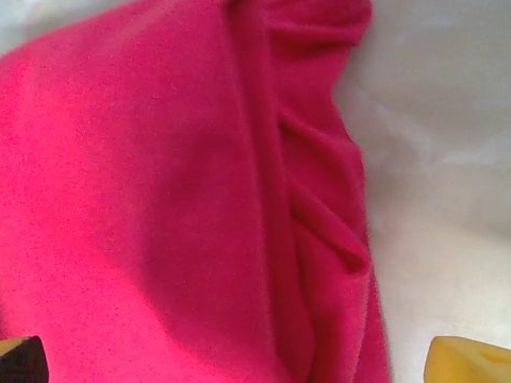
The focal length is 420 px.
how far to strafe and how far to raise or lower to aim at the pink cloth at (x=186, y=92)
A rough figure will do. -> Left 14 millimetres, then up 48 millimetres.
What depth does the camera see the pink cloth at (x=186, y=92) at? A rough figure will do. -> 123 millimetres.
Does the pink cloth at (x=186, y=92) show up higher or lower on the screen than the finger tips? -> Higher.
